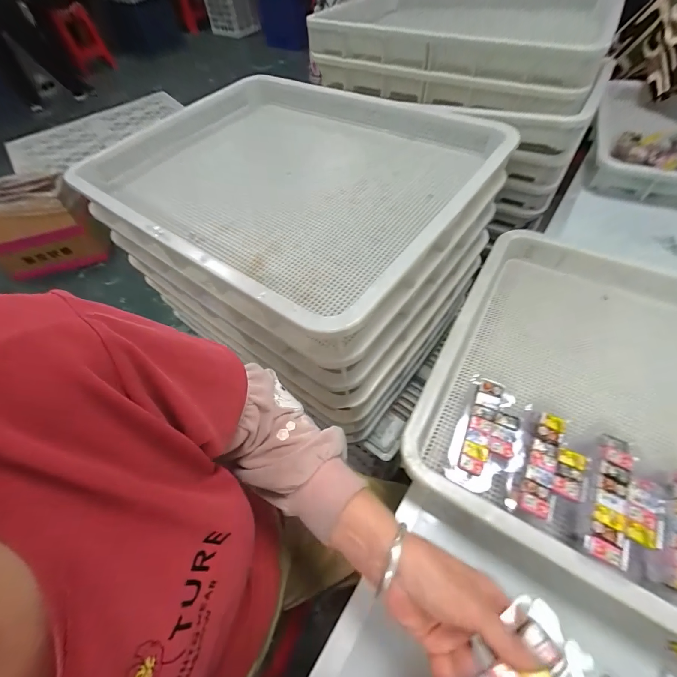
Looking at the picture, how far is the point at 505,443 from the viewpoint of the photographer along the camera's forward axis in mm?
375

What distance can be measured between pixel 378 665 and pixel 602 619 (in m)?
0.240

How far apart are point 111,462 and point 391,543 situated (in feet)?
0.687

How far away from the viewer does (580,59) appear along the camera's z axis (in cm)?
59.4

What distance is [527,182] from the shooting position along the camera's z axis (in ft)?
2.413

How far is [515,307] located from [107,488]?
0.642 m

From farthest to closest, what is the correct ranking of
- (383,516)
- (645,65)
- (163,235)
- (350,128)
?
(645,65) → (350,128) → (163,235) → (383,516)

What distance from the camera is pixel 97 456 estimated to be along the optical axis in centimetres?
15.8

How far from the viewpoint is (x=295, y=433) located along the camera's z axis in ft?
1.058

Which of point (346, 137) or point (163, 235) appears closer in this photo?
point (163, 235)

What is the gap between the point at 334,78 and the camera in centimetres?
79.9

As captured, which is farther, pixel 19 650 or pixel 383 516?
pixel 383 516

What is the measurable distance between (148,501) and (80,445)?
0.179ft

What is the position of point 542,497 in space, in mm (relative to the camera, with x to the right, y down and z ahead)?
(216, 169, 341)

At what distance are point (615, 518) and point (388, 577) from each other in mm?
256

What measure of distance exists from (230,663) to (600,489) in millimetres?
428

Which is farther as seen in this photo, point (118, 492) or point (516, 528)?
point (516, 528)

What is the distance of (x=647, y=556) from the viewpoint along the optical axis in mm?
317

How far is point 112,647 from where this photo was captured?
0.176 meters

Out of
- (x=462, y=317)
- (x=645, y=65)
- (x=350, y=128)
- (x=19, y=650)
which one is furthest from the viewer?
(x=645, y=65)

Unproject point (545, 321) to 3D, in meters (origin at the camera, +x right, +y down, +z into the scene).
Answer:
(0.377, -0.031, 0.586)

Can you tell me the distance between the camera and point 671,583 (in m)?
0.297

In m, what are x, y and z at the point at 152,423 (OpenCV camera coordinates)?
(-0.104, 0.047, 0.179)
